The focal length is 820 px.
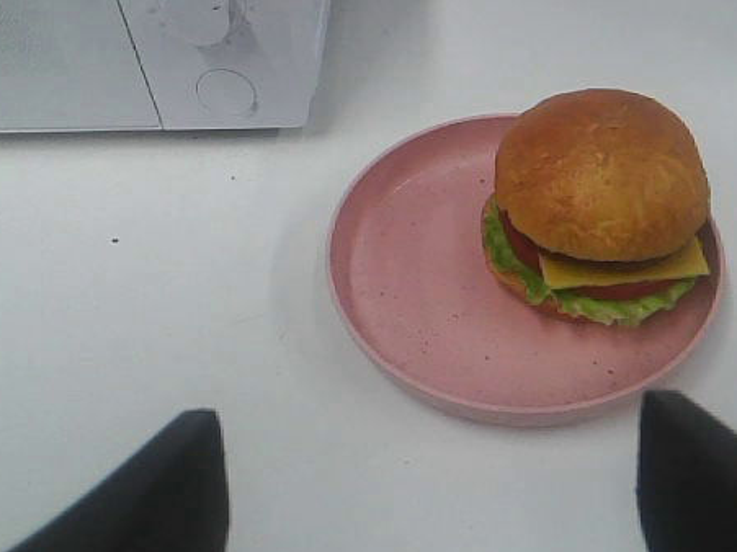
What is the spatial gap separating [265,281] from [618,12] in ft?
1.16

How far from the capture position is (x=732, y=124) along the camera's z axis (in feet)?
1.73

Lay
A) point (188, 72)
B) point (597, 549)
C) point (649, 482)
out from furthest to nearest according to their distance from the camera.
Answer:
point (188, 72)
point (597, 549)
point (649, 482)

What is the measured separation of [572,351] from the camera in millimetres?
424

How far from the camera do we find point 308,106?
1.672ft

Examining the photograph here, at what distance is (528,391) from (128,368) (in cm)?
21.0

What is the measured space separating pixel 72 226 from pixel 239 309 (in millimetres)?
127

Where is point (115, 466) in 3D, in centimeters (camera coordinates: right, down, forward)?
(-12.1, 9.1, 40.9)

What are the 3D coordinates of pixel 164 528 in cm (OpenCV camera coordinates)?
(-2.3, 2.9, 9.8)

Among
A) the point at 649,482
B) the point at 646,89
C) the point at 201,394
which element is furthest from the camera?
the point at 646,89

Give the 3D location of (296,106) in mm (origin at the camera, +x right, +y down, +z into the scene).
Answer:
(-44, -105, 508)

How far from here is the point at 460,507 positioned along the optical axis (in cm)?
38.1

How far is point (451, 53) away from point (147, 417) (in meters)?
0.34

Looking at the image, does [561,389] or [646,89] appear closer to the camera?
[561,389]

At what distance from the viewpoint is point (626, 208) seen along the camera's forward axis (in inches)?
14.57

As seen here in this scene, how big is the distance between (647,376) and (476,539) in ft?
0.37

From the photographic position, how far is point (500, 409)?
383 mm

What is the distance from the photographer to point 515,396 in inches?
16.17

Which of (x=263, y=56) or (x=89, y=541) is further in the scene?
(x=263, y=56)

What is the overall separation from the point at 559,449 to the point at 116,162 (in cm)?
33.6

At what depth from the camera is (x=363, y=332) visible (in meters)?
0.44

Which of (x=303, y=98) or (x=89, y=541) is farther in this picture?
(x=303, y=98)

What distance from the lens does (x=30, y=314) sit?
1.547 ft
